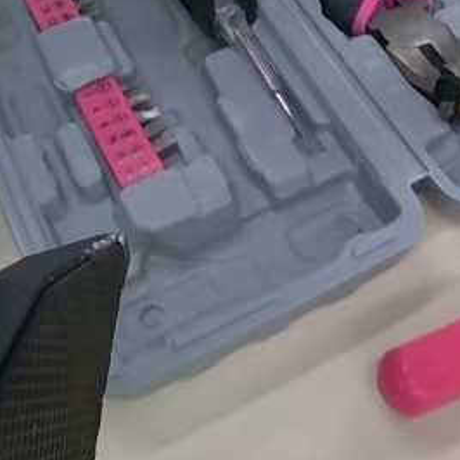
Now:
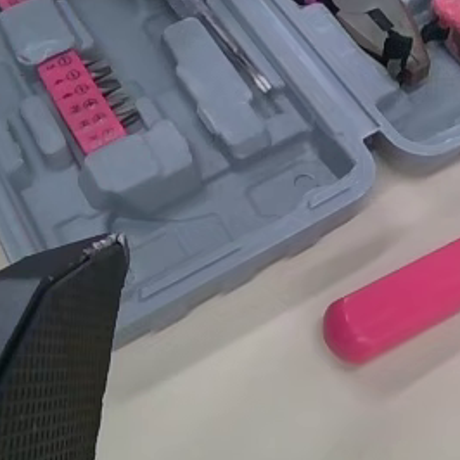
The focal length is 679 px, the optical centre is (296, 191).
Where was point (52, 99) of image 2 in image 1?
[89, 127]
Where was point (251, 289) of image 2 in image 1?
[288, 339]
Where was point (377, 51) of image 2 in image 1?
[428, 89]
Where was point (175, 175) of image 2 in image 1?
[213, 214]
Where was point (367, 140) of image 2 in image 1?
[415, 185]
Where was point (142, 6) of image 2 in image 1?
[184, 30]
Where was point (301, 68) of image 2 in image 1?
[348, 104]
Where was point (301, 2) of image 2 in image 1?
[349, 34]
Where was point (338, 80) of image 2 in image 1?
[385, 118]
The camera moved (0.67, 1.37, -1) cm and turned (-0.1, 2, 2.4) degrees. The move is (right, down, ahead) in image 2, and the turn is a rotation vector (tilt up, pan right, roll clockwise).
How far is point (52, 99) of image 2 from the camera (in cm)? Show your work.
Match in image 1: (89, 127)
Lens distortion: small
Without the rotation = (89, 127) rotated by (0.1, -2, -2.4) degrees = (60, 134)
Shift in y = 134 - 99 = 35 px
Pixels from centre = 134 - 191 = -57 px
Depth = (focal length * move down - pixels from centre * move ahead) / shift = (679 * 1.37 - (-57) * (-1)) / 35 = (930.23 - 57) / 35 = 873.23 / 35 = 24.9 cm
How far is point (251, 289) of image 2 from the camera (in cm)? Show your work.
Match in image 1: (288, 339)
Lens distortion: small
Without the rotation = (288, 339) rotated by (0.1, -2, -2.4) degrees = (270, 339)
Shift in y = 339 - 289 = 50 px
Pixels from centre = 339 - 191 = 148 px
Depth = (focal length * move down - pixels from centre * move ahead) / shift = (679 * 1.37 - 148 * (-1)) / 50 = (930.23 - (-148)) / 50 = 1078.23 / 50 = 21.6 cm
